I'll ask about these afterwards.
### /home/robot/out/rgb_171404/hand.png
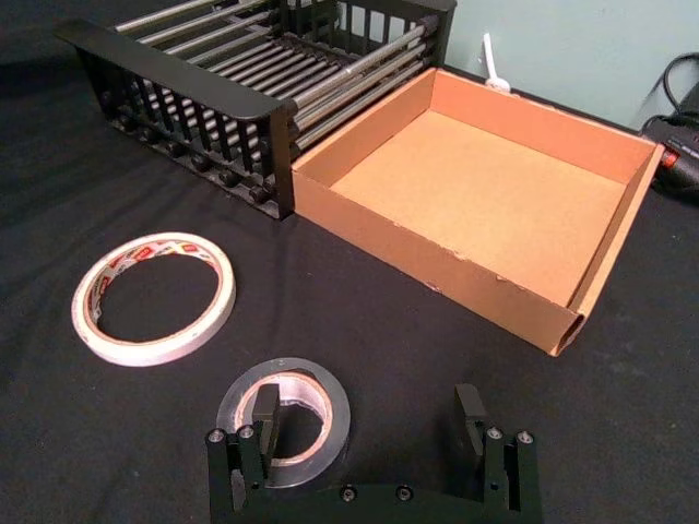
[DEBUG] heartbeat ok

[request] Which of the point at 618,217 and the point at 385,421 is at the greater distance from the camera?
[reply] I'd go with the point at 618,217.
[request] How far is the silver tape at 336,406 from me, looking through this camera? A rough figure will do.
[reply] 20cm, roughly.
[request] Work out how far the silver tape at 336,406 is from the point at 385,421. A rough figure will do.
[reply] Approximately 3cm.
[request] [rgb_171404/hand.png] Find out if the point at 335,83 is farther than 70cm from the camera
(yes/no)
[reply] no
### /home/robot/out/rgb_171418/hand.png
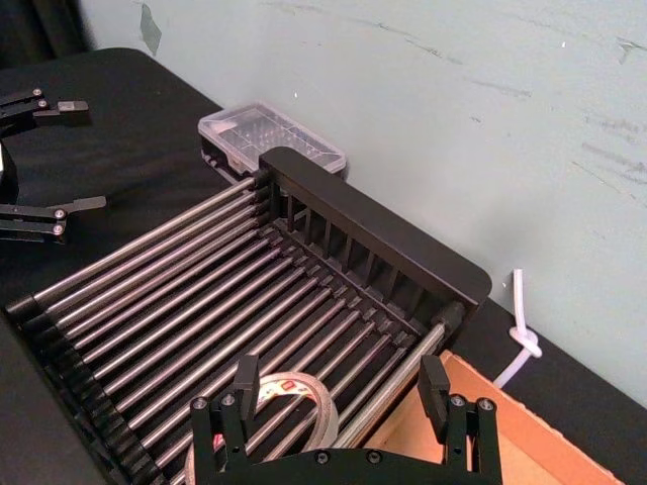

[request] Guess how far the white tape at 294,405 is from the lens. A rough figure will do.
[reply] Maybe 28cm.
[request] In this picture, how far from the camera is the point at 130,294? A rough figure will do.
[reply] Around 31cm.
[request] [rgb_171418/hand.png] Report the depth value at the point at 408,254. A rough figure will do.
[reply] The camera is 28cm from the point at 408,254.
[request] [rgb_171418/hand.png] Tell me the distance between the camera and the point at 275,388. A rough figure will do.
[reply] It's about 27cm away.
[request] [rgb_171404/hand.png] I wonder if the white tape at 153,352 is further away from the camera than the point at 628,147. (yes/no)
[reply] no
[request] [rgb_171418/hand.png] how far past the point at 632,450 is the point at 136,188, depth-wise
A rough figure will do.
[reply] It's 15cm farther away.
